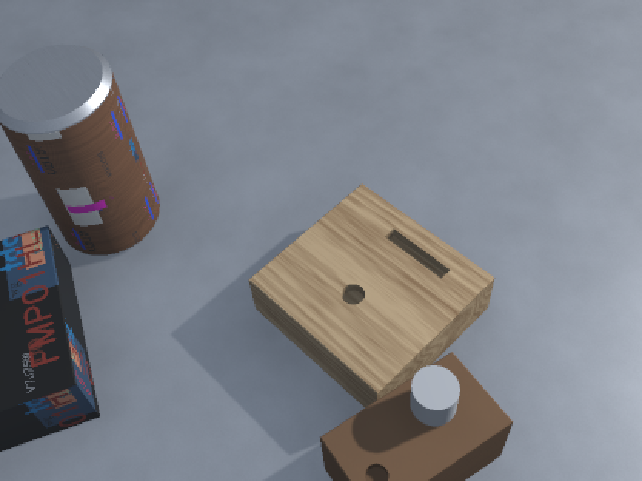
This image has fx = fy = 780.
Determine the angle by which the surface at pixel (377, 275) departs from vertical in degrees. 90
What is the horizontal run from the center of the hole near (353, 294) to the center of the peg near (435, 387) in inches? 3.0
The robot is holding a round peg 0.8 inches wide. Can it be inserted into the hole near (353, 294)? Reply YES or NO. NO
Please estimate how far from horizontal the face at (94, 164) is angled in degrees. 90
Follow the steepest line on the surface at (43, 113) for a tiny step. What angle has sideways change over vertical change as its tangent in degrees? 89
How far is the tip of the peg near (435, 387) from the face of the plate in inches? 0.7
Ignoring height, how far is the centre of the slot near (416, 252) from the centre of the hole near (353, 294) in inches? 1.7
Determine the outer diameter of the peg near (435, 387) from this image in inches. 0.8
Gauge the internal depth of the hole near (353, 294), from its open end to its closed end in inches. 0.3
